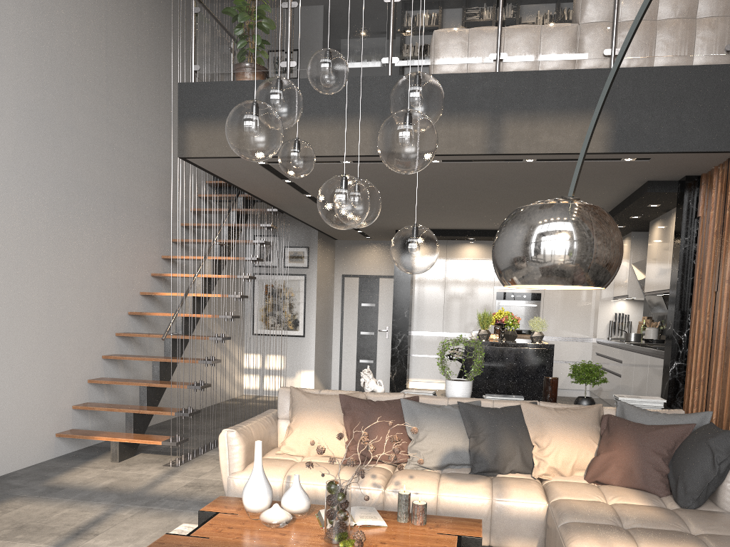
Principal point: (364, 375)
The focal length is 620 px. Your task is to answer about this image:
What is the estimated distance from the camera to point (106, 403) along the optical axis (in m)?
6.42

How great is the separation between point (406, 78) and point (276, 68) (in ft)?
9.53

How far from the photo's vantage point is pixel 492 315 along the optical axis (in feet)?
22.7

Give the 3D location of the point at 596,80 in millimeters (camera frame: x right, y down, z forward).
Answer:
(1698, -2161, 4579)

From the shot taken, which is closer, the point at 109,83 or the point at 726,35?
the point at 726,35

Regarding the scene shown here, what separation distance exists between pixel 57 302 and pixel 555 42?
466 cm

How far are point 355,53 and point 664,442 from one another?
370cm

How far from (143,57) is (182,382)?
11.9ft

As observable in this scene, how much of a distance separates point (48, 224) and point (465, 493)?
4.26 meters

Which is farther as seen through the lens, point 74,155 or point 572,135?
point 74,155

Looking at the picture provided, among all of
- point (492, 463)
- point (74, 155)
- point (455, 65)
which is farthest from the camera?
point (74, 155)

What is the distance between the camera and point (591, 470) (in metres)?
4.01

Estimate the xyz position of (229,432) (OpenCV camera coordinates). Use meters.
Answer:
(-0.88, 0.38, 4.06)

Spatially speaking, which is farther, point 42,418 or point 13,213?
point 42,418

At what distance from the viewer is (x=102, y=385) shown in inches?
249

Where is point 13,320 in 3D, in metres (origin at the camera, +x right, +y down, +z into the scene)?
(-2.86, -0.44, 5.08)

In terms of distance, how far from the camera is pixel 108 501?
4465mm

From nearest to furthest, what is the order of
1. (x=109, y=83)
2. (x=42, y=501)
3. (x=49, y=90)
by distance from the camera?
(x=42, y=501)
(x=49, y=90)
(x=109, y=83)

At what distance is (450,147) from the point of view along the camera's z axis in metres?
4.81

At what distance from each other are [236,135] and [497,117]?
9.50 feet

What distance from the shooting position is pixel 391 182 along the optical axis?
594cm

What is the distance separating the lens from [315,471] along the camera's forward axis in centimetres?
400

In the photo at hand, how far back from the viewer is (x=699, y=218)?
5216 millimetres
